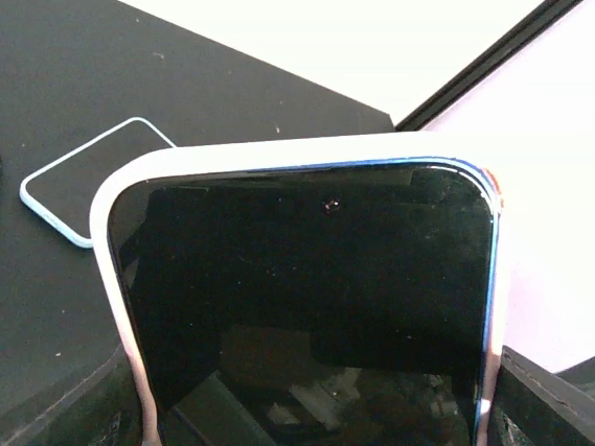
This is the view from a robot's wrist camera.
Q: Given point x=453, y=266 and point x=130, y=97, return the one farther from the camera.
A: Point x=130, y=97.
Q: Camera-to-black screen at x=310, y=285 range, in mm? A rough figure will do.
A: 82 millimetres.
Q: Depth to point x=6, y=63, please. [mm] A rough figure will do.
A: 387 millimetres.
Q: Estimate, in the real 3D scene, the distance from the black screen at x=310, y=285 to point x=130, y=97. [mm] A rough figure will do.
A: 440 millimetres.
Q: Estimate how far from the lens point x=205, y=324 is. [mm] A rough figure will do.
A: 86 millimetres.
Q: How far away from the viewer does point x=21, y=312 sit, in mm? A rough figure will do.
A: 299 millimetres.
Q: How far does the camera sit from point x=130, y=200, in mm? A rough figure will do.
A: 77 millimetres.
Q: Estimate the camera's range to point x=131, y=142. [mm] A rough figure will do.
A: 412 millimetres.
